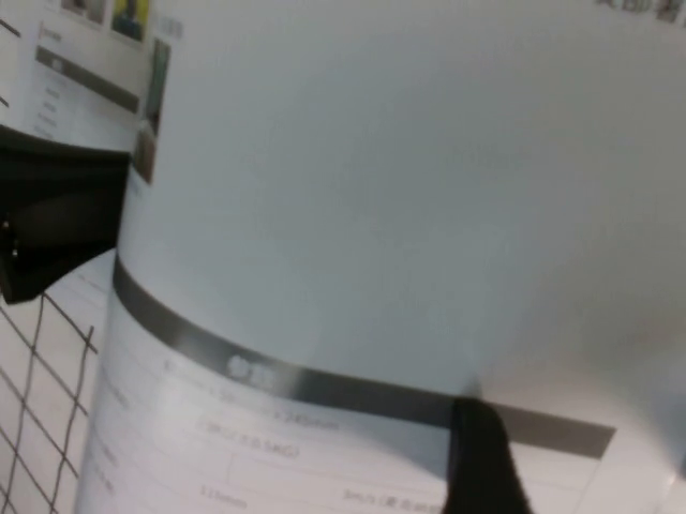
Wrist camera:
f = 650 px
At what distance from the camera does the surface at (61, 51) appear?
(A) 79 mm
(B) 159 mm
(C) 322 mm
C
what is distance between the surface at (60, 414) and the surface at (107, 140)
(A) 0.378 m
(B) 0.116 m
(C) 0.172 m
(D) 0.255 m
C
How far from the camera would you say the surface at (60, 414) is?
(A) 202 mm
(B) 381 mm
B
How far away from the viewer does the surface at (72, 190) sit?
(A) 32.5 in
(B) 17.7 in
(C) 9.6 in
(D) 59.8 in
C
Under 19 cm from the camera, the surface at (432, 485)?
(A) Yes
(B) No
A
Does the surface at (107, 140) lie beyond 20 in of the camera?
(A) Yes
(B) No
B
